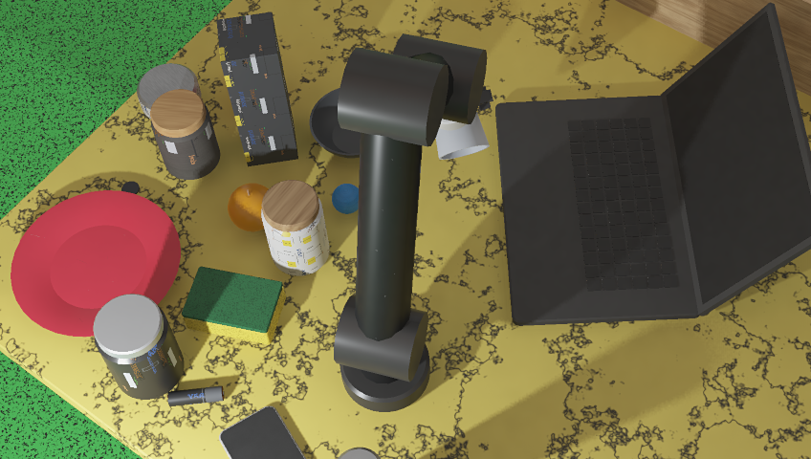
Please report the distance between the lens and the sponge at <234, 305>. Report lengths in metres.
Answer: Roughly 1.5 metres
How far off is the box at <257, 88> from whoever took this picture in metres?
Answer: Roughly 1.5 metres
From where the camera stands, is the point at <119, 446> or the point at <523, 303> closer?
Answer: The point at <523, 303>
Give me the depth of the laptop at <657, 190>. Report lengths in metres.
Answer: Roughly 1.6 metres
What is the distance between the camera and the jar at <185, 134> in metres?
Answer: Roughly 1.6 metres
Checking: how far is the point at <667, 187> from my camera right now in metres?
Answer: Roughly 1.6 metres
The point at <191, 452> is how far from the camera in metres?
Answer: Roughly 1.5 metres
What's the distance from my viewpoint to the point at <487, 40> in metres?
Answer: Roughly 1.8 metres
